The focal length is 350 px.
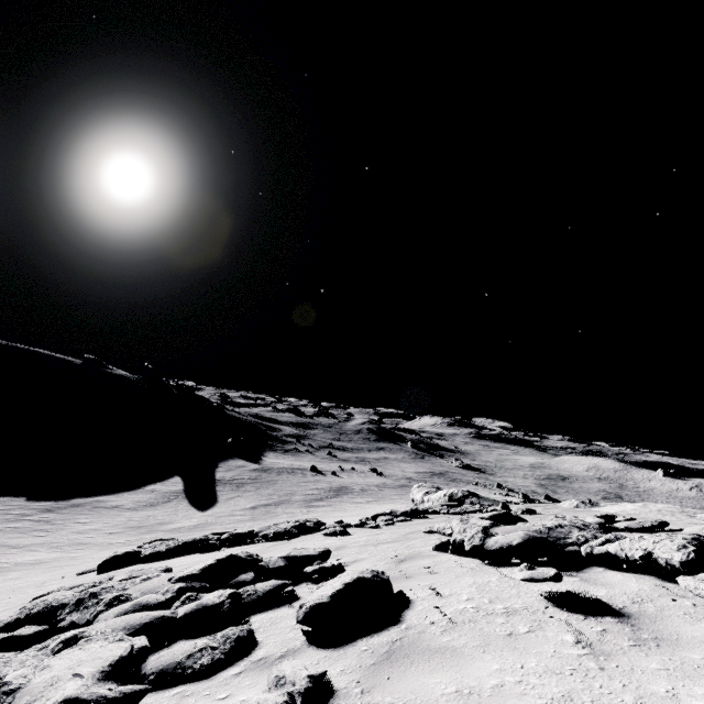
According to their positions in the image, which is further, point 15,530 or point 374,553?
point 15,530

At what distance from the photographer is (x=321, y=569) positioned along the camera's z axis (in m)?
6.18

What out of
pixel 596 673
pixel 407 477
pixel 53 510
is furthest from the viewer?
pixel 407 477

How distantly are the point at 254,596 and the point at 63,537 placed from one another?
32576 millimetres

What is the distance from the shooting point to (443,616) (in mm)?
3520

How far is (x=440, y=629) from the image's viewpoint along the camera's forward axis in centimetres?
335

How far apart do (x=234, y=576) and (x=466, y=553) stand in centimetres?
420

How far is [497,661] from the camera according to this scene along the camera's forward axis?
264cm

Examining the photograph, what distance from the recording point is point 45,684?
2.60 meters

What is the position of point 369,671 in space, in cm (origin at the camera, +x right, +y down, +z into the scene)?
(14, 257, 283)

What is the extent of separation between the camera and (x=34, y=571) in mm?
19859

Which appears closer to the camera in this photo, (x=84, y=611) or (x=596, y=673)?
(x=596, y=673)

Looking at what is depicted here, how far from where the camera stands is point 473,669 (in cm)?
257

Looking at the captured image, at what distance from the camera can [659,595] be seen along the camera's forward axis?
390 cm

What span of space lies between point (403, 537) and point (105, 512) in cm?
3922

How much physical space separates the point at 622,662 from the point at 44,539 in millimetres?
36958

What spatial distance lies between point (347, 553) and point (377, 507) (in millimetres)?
34021

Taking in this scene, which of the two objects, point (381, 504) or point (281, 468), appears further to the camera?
point (281, 468)

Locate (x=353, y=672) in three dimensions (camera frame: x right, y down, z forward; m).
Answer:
(0.01, 2.60, 2.86)

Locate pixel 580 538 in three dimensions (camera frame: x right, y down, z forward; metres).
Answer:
(3.72, 3.04, 5.74)

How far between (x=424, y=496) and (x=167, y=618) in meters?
29.7

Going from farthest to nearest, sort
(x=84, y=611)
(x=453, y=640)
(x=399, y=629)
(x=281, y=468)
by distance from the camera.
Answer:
(x=281, y=468), (x=84, y=611), (x=399, y=629), (x=453, y=640)

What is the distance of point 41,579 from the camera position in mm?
17266
